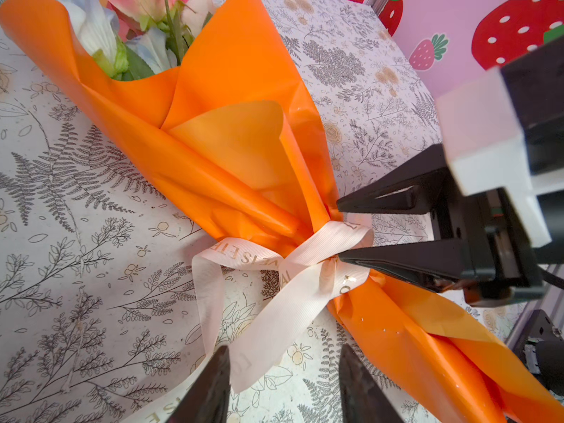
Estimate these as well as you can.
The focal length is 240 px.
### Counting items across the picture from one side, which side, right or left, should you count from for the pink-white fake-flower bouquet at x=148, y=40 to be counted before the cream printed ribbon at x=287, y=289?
left

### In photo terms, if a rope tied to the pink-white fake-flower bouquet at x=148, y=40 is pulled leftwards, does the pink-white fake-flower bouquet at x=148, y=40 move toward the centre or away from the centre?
away from the centre

